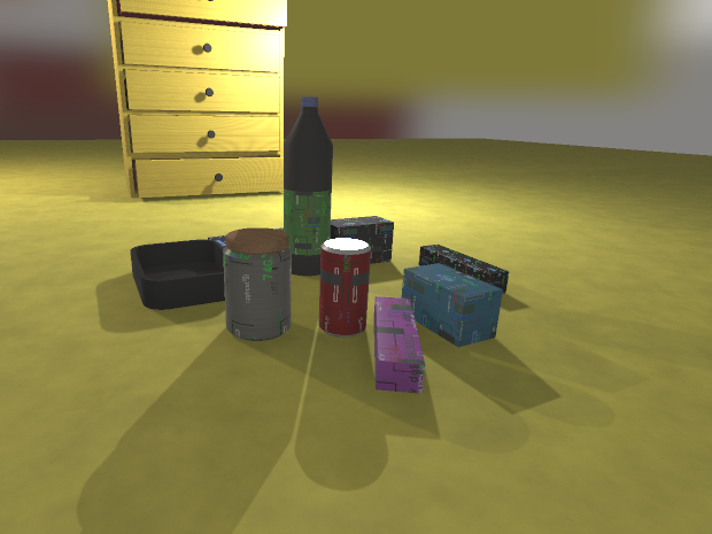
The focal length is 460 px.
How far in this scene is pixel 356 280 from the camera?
0.599 m

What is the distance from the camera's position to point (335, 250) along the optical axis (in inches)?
23.12

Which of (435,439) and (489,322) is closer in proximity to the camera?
(435,439)

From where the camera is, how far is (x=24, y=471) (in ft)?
1.165

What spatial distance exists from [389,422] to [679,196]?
1986 mm

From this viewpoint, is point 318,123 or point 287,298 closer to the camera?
point 287,298

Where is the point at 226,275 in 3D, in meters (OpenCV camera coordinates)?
(-0.166, 0.010, 0.579)

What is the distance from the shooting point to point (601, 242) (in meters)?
1.193

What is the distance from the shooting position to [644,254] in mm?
1109

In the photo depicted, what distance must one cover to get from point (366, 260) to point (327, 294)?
0.068 meters

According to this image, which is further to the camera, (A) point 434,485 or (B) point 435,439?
(B) point 435,439

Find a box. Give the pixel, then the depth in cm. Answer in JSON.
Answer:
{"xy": [453, 303], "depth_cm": 61.6}

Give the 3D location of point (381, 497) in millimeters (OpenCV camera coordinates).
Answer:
(19, 180, 368)

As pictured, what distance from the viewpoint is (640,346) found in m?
0.659

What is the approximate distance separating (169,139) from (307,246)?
3.111 ft

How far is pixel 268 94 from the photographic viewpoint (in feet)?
5.328

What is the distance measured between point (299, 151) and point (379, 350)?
408 mm

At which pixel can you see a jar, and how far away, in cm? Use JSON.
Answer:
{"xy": [257, 283], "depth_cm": 56.6}

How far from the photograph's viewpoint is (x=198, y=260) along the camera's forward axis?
0.884 meters

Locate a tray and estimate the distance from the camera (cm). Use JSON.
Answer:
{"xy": [178, 265], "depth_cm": 85.5}
